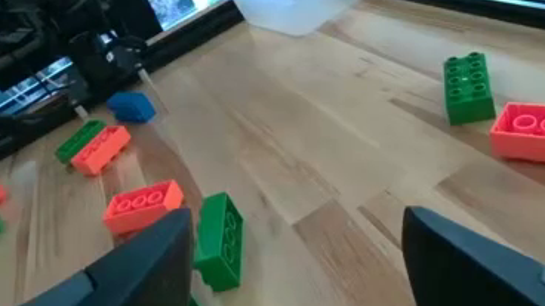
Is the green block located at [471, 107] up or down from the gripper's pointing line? down
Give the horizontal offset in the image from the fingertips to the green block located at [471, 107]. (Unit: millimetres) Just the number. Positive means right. 144
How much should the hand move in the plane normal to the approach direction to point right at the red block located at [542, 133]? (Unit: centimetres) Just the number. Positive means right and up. 16.0, -3.9
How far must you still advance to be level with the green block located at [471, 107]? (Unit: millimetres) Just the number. 239
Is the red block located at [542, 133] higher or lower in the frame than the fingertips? higher
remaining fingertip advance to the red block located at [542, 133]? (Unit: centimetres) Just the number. 17.6
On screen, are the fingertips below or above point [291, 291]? above
